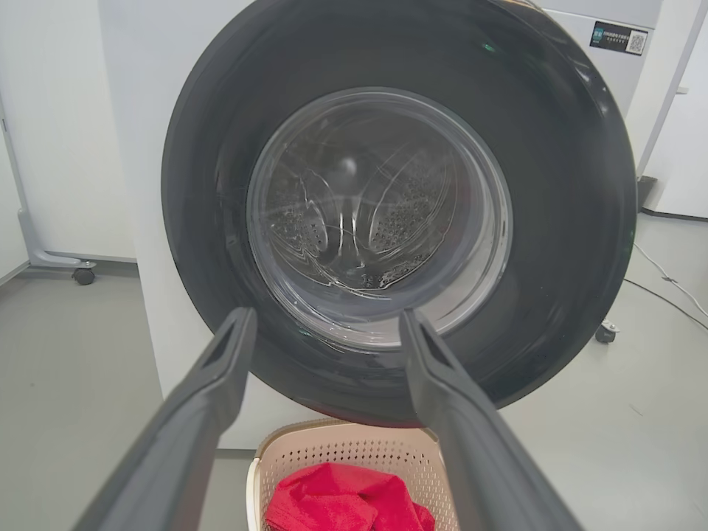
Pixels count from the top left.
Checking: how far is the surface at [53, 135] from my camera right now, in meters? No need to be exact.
about 0.83 meters

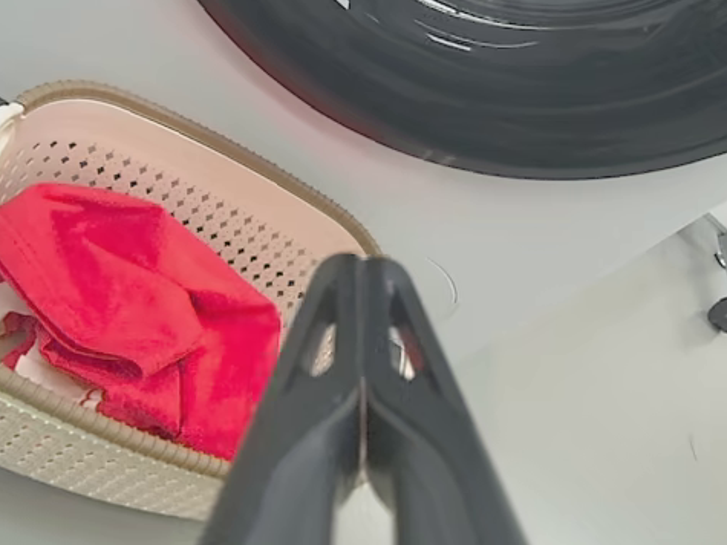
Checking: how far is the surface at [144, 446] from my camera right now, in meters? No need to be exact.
about 0.39 meters

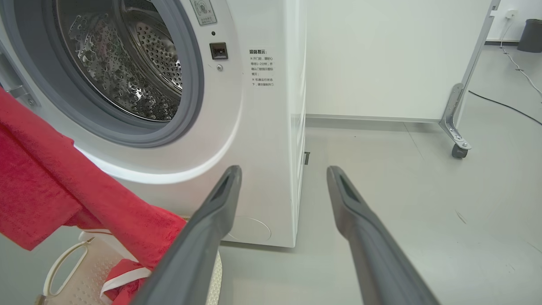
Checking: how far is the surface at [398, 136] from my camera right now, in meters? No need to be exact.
about 0.94 meters

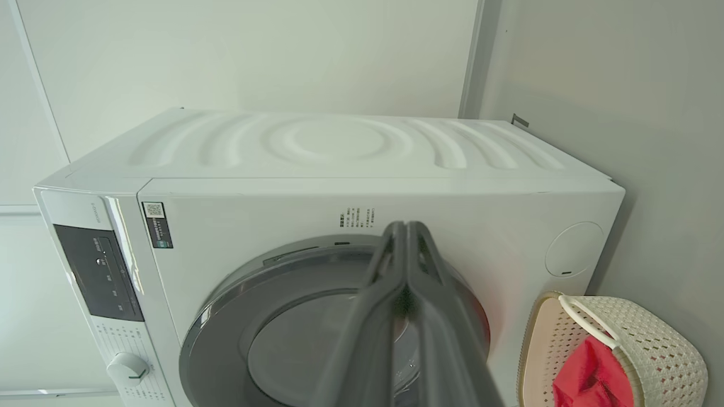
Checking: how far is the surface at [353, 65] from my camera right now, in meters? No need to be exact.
about 0.83 meters

